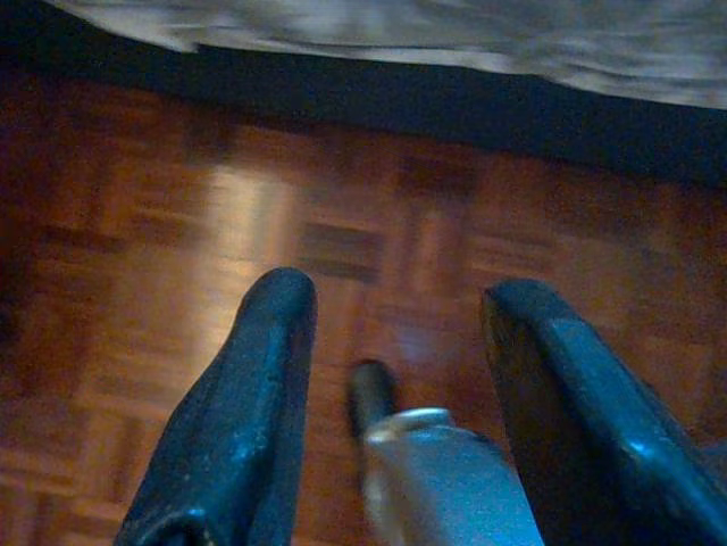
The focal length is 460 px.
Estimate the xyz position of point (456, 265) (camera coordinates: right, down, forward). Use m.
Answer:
(0.124, -0.013, 0.671)

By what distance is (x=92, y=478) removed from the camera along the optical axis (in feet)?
2.088

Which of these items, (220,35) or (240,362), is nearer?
(240,362)

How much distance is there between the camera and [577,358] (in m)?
0.068

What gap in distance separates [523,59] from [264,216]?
1.297 ft

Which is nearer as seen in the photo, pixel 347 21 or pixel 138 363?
pixel 347 21

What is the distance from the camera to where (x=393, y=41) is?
454mm

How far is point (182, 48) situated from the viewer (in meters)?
0.513

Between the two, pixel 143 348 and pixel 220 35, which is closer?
pixel 220 35

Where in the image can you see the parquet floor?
(149, 228)

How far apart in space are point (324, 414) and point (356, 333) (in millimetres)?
121

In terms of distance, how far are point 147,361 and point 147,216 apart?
0.685 ft

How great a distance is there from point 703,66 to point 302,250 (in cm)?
49.9

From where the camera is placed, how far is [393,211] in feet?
2.214

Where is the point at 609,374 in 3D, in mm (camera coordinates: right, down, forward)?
(34, 14, 65)

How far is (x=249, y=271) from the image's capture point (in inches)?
26.17

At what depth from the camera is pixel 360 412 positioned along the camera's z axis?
0.595 meters

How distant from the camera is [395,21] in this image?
424 mm
